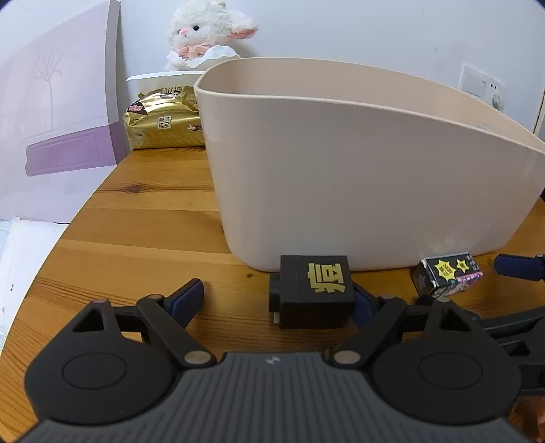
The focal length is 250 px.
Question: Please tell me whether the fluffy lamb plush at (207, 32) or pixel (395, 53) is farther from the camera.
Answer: Pixel (395, 53).

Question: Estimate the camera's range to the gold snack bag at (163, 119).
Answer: 30.0 cm.

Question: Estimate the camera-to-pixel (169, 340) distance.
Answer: 6.7 cm.

